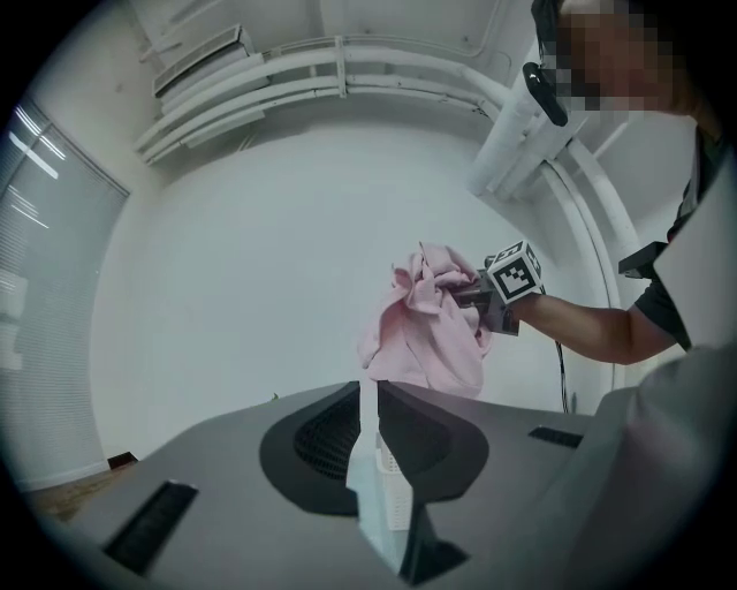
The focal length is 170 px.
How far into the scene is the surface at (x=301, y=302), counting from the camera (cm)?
67.7 cm
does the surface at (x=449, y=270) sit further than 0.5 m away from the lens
no
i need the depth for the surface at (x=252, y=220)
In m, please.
0.782 m
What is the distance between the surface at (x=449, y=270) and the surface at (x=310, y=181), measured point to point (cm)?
93.0 cm
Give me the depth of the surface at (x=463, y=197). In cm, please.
81.7 cm
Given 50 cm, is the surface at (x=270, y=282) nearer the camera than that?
no
